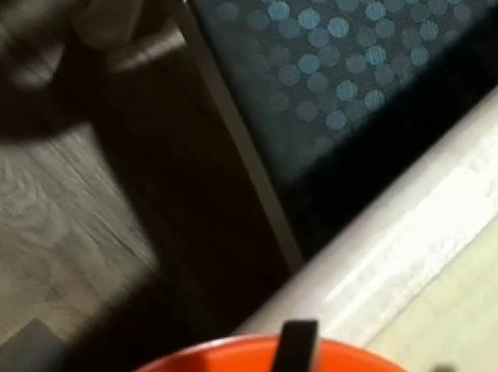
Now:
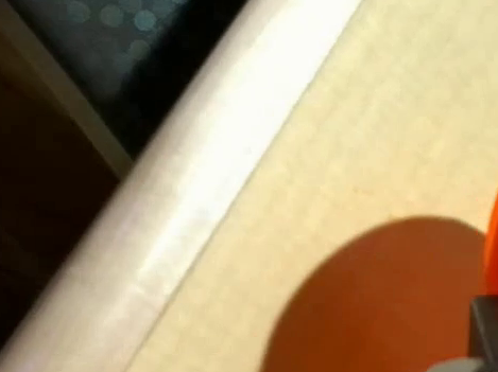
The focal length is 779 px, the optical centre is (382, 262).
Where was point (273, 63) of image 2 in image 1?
[402, 250]
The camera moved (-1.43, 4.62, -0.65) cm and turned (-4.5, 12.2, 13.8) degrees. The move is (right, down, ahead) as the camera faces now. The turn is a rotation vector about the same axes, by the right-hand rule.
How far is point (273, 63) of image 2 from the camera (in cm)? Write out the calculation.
Same point in image 1: (402, 250)
Lens distortion: small
Corrected for the turn = (402, 250) rotated by (4.5, -12.2, -13.8) degrees = (225, 204)
Disparity in y = 204 - 63 = 141 px
Pixels from centre = 204 - 262 = -58 px
Depth = (focal length * move down - pixels from centre * move ahead) / disparity = (779 * 4.62 - (-58) * (-0.65)) / 141 = (3598.98 - 37.7) / 141 = 3561.28 / 141 = 25.3 cm
